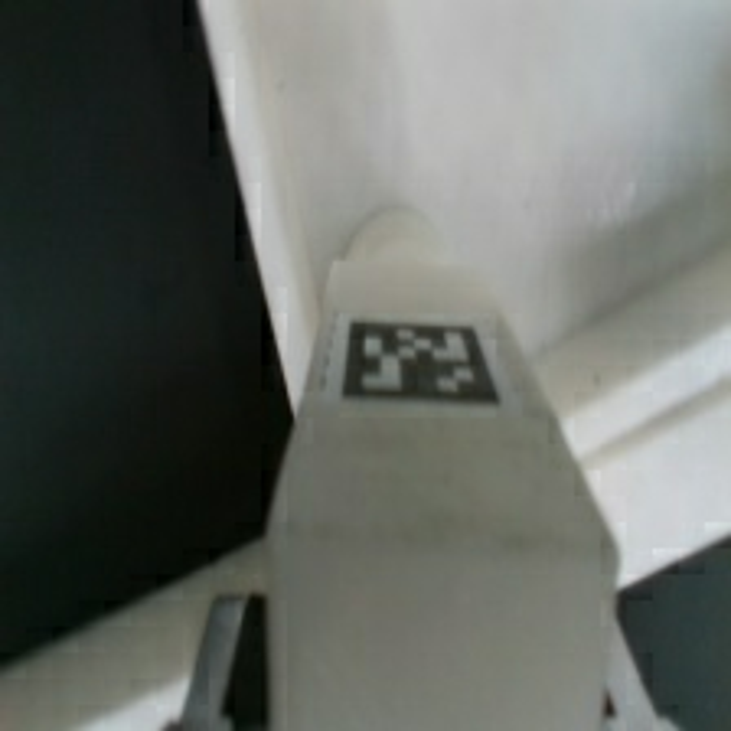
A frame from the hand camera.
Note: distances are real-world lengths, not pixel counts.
What's the as-the-crow-flies distance from the point at <605, 331> to the point at <308, 135>?
84 mm
Q: distance between the point at <553, 181> and the point at <197, 357>?
98 mm
Distance of the point at <713, 174> relative to the point at <637, 243>?
21 mm
